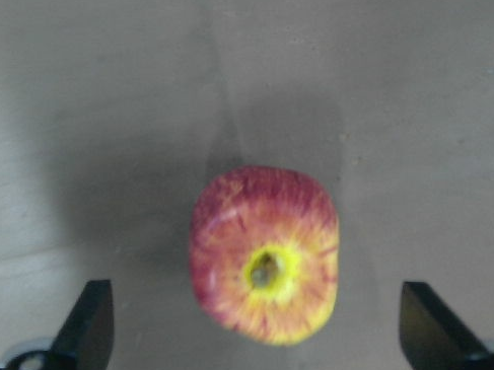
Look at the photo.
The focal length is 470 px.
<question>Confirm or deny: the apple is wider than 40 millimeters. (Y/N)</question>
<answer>Y</answer>
